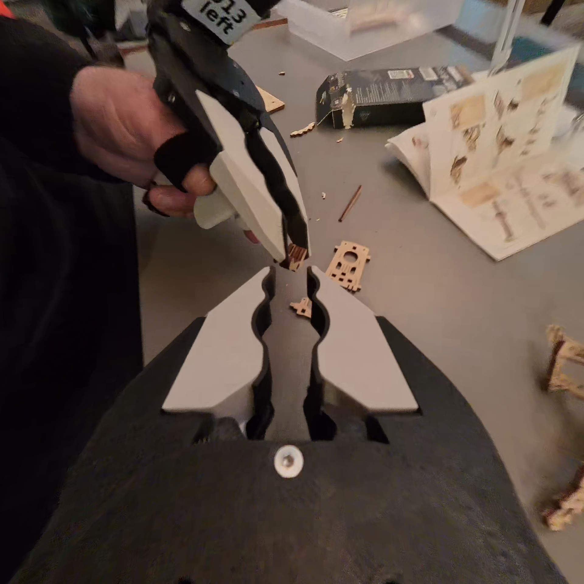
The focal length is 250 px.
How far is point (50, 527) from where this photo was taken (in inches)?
1.72

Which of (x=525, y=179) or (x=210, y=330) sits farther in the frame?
(x=525, y=179)

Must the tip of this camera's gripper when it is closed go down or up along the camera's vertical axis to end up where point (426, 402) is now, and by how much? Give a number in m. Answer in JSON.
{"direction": "down", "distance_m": 0.044}

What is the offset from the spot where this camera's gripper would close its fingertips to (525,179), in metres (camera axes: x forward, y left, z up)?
(0.108, -0.248, 0.105)

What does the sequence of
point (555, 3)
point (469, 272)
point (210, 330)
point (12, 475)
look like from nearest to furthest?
point (210, 330)
point (12, 475)
point (469, 272)
point (555, 3)

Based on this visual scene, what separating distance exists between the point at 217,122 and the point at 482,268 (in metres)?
0.238

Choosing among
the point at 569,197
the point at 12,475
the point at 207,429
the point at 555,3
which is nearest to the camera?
the point at 207,429

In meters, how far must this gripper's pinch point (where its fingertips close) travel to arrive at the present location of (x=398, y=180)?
0.205

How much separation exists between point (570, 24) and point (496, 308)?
362.5cm

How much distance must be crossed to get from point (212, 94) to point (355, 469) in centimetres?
19.6

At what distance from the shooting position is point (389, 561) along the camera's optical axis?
38 millimetres

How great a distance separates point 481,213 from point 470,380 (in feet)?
0.557

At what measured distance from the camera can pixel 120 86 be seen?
0.156 m

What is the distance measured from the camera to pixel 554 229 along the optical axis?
0.767 feet

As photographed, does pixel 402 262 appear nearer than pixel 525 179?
Yes

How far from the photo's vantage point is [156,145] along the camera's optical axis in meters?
0.152

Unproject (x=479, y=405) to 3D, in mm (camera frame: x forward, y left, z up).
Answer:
(167, -128, -77)

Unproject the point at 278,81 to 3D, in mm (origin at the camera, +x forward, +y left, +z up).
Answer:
(399, 23, 343)

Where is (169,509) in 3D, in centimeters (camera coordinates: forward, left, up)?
(4.3, 2.1, -3.8)

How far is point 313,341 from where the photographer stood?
0.632 feet

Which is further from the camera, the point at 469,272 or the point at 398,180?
the point at 398,180

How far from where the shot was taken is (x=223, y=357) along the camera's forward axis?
0.253ft

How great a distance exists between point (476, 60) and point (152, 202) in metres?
0.559

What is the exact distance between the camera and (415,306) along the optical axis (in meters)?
0.204

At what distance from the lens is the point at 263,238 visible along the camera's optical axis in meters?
0.139

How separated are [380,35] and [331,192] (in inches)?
14.83

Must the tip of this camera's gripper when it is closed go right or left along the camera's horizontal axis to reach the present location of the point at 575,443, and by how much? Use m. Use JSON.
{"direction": "right", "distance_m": 0.179}
